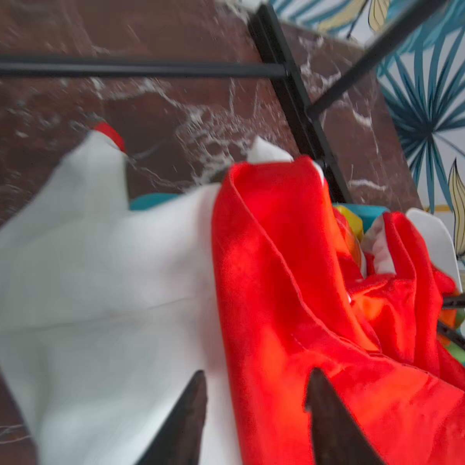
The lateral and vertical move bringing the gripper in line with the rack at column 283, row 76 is 2 in to the right and 4 in up.
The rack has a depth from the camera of 17 in.
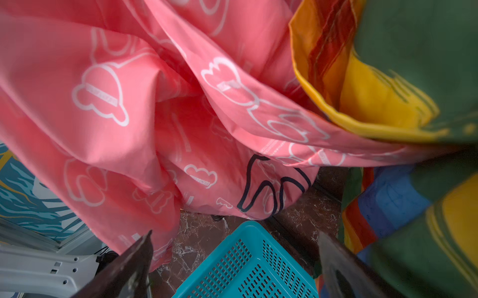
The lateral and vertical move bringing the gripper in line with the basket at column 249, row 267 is 1 in to the right and 14 in down.
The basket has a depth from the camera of 16 in.
